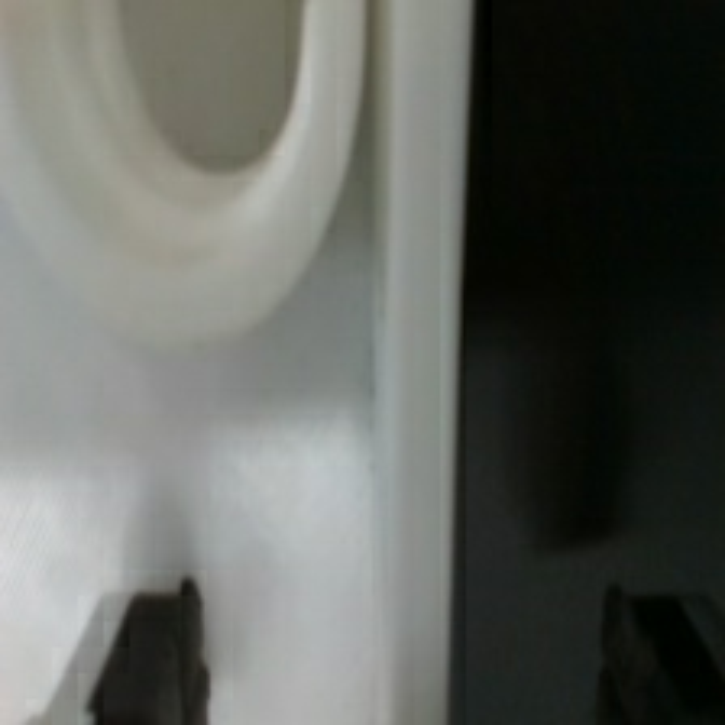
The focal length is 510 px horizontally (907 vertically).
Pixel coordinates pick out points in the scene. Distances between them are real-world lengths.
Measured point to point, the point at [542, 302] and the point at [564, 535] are twenty-seven millimetres apart.
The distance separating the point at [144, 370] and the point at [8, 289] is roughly twenty millimetres.
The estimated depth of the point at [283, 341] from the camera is eighty-two millimetres.
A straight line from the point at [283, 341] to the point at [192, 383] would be fifteen millimetres long.
